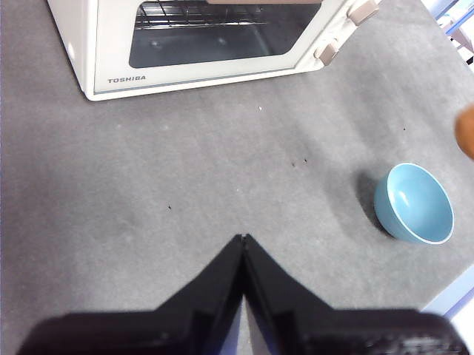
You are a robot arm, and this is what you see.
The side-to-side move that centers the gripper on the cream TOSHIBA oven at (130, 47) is 4.2 inches to the left.
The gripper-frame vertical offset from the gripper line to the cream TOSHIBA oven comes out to 2.9 inches up.
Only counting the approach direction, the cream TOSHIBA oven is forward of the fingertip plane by 9.4 inches.
